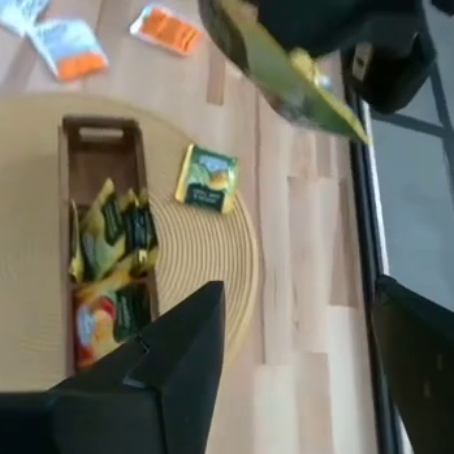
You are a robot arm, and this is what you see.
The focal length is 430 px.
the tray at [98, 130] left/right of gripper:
Left.
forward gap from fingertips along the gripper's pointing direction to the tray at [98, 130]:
0.328 m.
